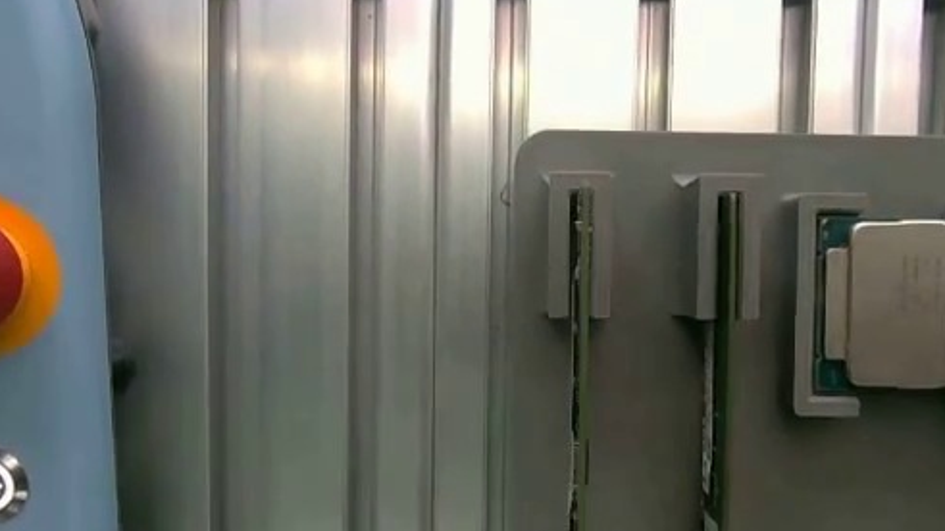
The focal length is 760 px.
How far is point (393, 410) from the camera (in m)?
0.216
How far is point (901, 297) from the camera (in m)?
0.193
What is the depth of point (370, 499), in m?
0.218
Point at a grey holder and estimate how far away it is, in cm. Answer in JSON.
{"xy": [857, 508], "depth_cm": 21.0}
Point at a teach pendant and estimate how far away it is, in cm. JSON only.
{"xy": [0, 335], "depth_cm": 17.2}
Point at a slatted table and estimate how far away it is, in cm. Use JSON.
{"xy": [316, 335], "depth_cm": 21.4}
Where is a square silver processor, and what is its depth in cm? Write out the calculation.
Location: (919, 303)
Opposite edges: (918, 388), (923, 221)
Span in pixels = √((923 − 918)² + (388 − 221)²) = 167 px
Real span ≈ 4.3 cm
Distance = focal length × real span ÷ span in pixels = 760 × 4.3 ÷ 167 = 19.6 cm
